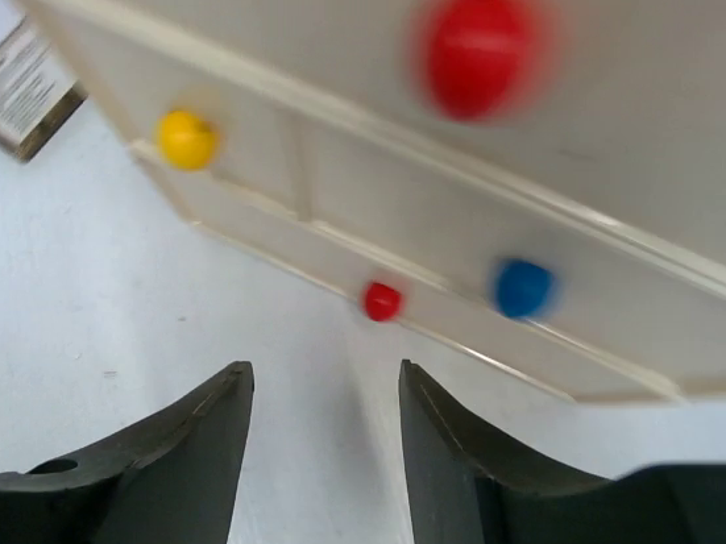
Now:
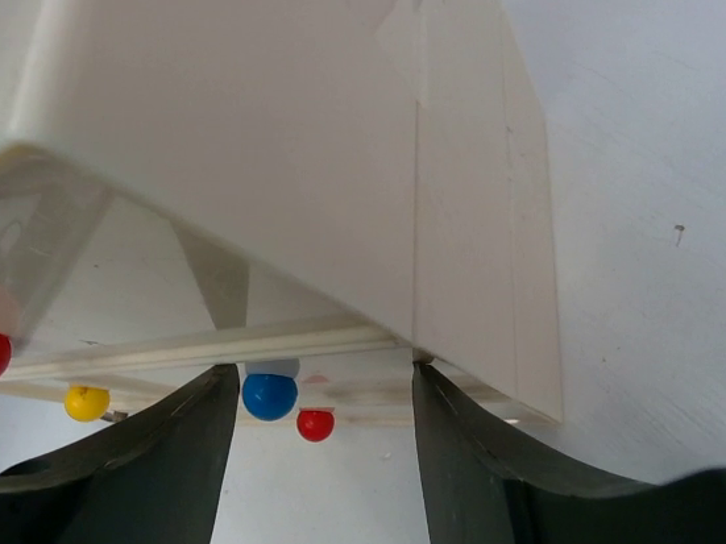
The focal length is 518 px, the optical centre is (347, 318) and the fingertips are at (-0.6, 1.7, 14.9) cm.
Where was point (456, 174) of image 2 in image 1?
out of view
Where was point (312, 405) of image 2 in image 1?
[392, 281]
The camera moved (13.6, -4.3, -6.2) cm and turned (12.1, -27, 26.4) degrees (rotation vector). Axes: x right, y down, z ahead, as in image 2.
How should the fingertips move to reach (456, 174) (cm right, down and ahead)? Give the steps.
Same point in image 1: out of view, so can't triangulate
Depth by eye ≈ 14.8 cm
Right of the camera = (x - centre x) × depth / focal length = (456 - 347) × 14.8 / 518 = 3.1 cm
Down from the camera = (y - centre y) × depth / focal length = (174 - 318) × 14.8 / 518 = -4.1 cm
From the fingertips = (right, down, depth) - fingertips = (3.1, -4.1, 14.8) - (-0.6, 1.7, 14.9) = (3.7, -5.8, -0.1) cm
Would closing now pinch that exact spot? no
